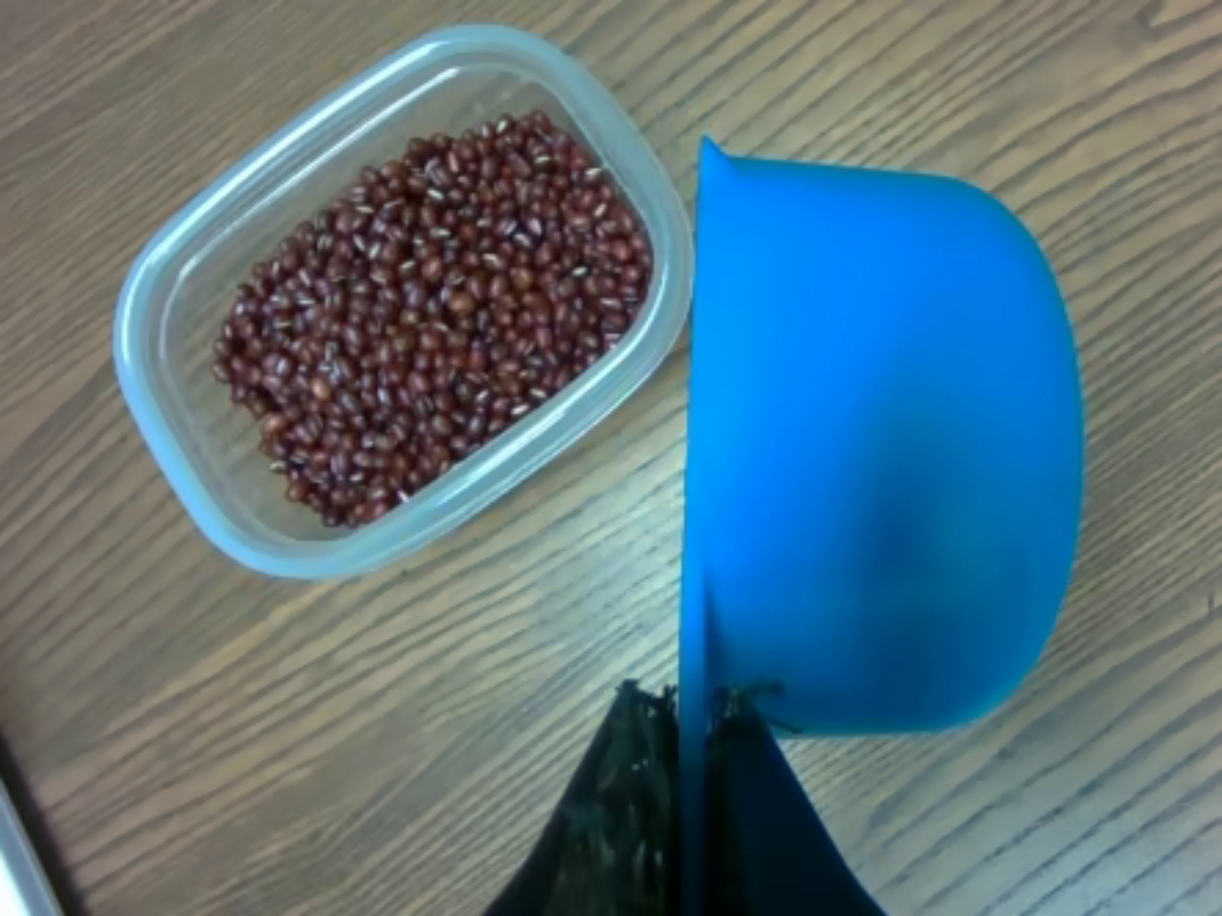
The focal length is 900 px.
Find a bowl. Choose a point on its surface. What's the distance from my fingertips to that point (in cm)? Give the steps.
Where the fingertips would meet: pixel (704, 744), depth ≈ 9.5 cm
Bowl: pixel (473, 73), depth ≈ 25.7 cm
Ahead = object depth - fingertip depth = 25.7 - 9.5 = 16.2 cm
Right of the fingertips ≈ -6.7 cm
Down from the fingertips ≈ -13.3 cm
Total distance = √(ahead² + right² + down²) = √(16.2² + (-6.7)² + (-13.3)²) = 22.0 cm
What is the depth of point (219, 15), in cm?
34.1
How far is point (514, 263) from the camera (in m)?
0.270
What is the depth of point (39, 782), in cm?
32.3
